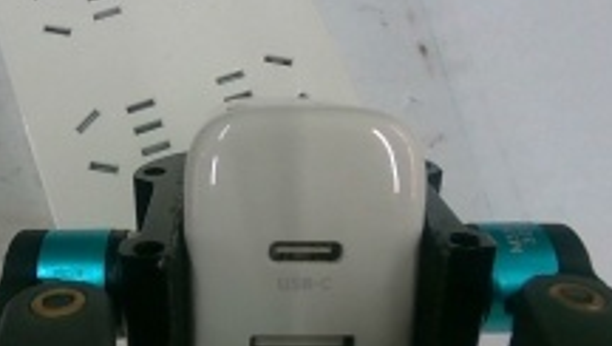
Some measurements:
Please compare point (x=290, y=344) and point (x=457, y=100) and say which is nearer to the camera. point (x=290, y=344)
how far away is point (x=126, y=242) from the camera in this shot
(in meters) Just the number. 0.083
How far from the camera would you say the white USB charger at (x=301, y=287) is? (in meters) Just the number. 0.091
